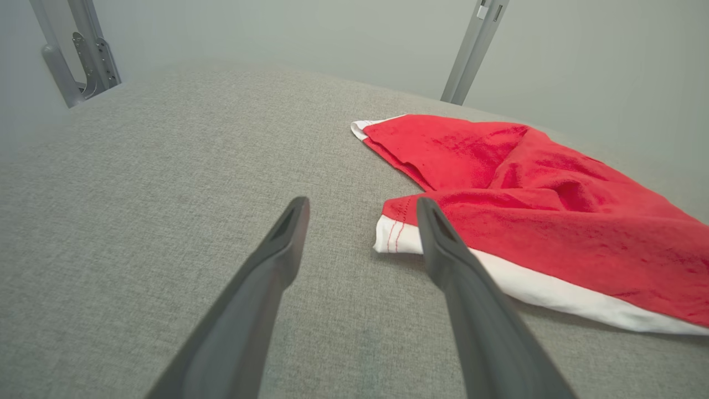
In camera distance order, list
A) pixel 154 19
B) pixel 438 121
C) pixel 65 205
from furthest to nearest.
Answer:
pixel 154 19 > pixel 438 121 > pixel 65 205

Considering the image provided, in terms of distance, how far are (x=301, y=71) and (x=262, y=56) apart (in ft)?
1.283

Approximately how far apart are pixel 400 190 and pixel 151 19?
861 mm

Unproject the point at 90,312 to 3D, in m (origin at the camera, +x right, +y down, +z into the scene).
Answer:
(-0.141, 0.065, 0.137)

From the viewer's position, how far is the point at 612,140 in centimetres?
76.6

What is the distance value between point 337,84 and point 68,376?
387 millimetres

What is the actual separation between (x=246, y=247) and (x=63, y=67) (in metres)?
0.850

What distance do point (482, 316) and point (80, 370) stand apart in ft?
0.601

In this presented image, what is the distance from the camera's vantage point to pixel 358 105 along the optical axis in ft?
1.137

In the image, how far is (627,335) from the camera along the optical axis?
0.563 feet

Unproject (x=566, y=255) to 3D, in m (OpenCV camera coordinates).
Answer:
(0.146, 0.044, 0.180)

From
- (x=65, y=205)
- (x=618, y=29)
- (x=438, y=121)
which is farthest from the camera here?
(x=618, y=29)

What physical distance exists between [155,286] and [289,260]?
0.121 meters

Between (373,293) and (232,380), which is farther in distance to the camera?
(373,293)

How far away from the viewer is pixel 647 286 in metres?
0.172

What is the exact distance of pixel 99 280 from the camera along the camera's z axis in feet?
0.486

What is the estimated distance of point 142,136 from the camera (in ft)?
0.779

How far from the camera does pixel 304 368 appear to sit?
0.139 m

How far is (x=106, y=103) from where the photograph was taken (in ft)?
0.915

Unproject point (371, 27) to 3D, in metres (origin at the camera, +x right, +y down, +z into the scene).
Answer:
(0.046, -0.400, 0.659)

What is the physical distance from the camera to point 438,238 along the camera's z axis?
0.083m

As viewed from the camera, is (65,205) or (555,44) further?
(555,44)

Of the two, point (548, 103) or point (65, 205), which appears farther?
point (548, 103)
